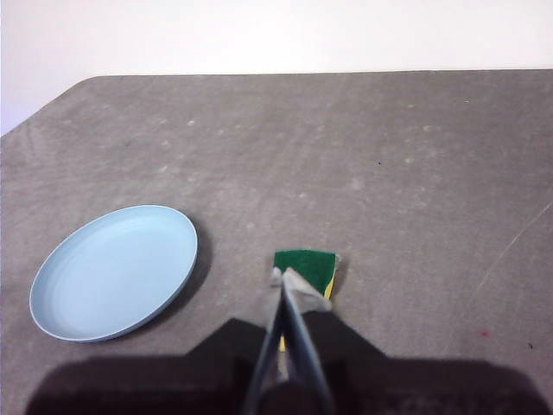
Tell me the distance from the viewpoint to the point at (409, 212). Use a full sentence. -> As far as I can tell, the point at (409, 212) is 48.3 cm from the camera.
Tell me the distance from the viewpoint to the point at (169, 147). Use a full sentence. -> As far as I can tell, the point at (169, 147) is 69.1 cm from the camera.
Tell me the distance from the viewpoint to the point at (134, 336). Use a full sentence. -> As far as I can tell, the point at (134, 336) is 41.7 cm from the camera.
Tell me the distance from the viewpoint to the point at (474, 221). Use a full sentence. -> As far as I can tell, the point at (474, 221) is 45.4 cm from the camera.
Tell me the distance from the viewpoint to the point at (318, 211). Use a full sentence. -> As far as I can tell, the point at (318, 211) is 51.1 cm from the camera.
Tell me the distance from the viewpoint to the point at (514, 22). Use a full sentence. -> As far as I can tell, the point at (514, 22) is 64.8 cm from the camera.
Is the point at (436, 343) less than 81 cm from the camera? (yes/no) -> Yes
